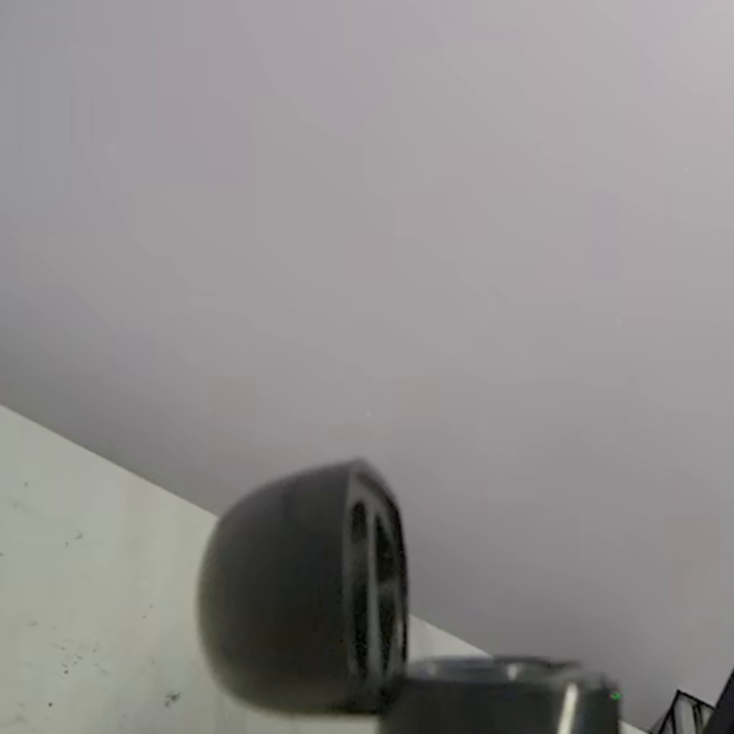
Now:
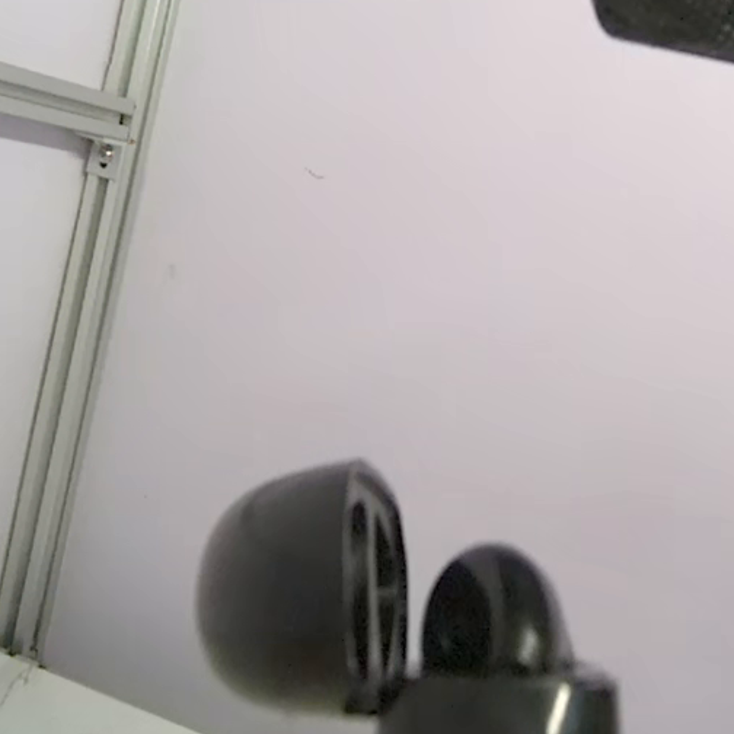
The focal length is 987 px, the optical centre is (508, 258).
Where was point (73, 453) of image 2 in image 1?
out of view
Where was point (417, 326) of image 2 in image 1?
[282, 63]
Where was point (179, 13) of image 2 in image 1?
out of view
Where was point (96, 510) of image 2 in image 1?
out of view
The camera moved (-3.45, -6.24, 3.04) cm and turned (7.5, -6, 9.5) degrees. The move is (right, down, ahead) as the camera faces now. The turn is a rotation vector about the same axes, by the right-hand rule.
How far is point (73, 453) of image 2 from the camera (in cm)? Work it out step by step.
Same point in image 1: out of view, so can't triangulate
Depth: about 78.6 cm
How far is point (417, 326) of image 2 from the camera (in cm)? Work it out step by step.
Same point in image 1: (282, 63)
Lens distortion: small, but non-square pixels can throw off triangulation
Depth: about 73.6 cm
